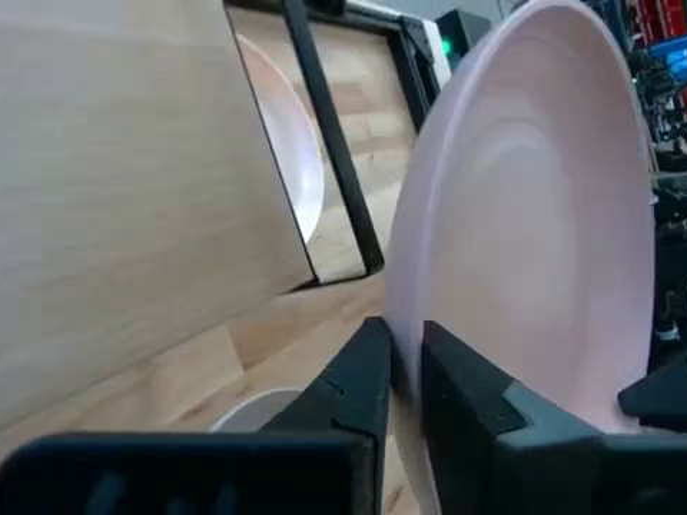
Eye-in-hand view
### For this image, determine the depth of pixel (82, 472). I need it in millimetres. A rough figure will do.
35 mm

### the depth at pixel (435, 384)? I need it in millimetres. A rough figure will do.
81 mm

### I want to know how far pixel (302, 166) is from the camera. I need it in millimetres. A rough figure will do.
417 mm

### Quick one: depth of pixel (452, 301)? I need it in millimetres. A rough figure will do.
146 mm

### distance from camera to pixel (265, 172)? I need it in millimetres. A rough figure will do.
181 mm

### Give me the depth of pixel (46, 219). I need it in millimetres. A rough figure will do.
120 mm

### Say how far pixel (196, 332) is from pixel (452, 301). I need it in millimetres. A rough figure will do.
81 mm

